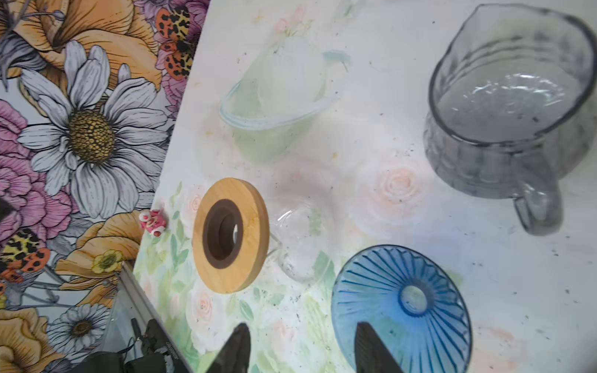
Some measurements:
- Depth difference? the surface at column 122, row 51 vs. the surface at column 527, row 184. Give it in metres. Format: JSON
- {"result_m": 0.404}
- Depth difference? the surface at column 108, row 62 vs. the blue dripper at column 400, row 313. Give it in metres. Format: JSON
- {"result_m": 0.294}
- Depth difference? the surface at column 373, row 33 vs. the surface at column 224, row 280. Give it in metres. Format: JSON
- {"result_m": 0.088}
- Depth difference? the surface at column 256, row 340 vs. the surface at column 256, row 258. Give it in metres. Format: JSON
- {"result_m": 0.143}
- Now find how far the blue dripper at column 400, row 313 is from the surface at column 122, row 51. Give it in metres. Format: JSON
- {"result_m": 0.679}
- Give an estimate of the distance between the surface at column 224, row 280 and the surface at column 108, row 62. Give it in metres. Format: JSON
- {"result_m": 0.550}
